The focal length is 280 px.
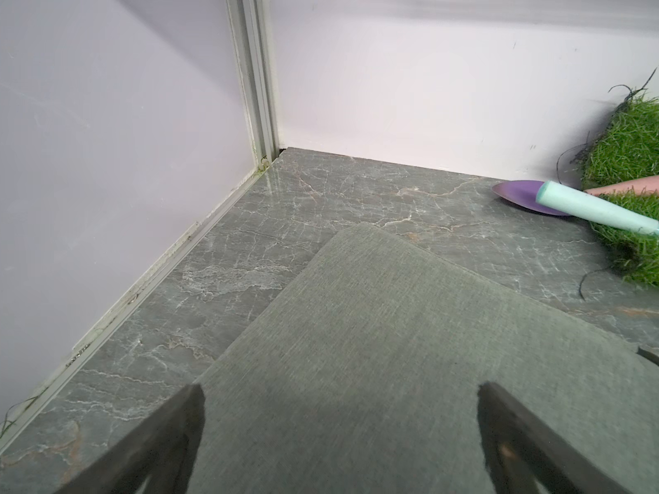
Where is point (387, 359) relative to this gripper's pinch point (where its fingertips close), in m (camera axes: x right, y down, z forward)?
(0.042, 0.028, 0.108)

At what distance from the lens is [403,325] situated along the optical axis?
0.222 m

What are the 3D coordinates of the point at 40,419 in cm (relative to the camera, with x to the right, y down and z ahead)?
(-19.5, 10.9, 18.9)

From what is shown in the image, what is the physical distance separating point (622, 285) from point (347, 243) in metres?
0.256

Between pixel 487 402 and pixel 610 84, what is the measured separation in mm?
430

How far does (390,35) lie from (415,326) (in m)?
0.341

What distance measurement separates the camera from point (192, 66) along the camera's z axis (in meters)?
0.320

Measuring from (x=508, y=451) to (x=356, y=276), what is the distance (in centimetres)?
18.5

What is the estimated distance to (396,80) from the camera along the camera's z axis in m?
0.378

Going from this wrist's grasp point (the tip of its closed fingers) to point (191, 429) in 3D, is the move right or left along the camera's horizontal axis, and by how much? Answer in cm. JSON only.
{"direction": "left", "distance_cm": 4.5}

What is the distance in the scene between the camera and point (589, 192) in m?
0.313

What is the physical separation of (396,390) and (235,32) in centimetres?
43.2

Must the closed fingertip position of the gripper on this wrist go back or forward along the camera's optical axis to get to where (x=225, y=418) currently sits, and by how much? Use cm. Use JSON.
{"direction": "forward", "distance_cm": 8.4}

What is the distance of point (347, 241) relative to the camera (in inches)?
11.74

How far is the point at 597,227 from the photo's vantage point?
0.291 metres

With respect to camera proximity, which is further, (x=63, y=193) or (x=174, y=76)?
(x=174, y=76)

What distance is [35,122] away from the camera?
0.668 ft

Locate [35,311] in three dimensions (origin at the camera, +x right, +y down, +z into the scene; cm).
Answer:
(-22.9, 4.7, 21.8)

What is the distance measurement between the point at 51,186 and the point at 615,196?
0.537 m

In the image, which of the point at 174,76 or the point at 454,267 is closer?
the point at 454,267

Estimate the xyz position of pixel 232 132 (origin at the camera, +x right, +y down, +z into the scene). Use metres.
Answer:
(-0.137, -0.152, 0.391)

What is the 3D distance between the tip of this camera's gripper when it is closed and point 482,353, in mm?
160

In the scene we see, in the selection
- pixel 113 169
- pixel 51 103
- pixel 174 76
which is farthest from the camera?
pixel 174 76

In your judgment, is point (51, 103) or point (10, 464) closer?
point (10, 464)

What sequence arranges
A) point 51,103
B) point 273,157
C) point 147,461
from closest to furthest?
point 147,461
point 51,103
point 273,157

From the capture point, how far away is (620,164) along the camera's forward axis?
0.319 meters

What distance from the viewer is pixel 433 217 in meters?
0.326
